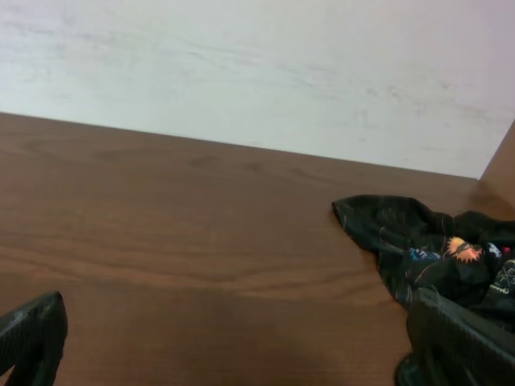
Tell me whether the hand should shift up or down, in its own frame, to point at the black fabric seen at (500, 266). down
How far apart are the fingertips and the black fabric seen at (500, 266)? 0.406 metres
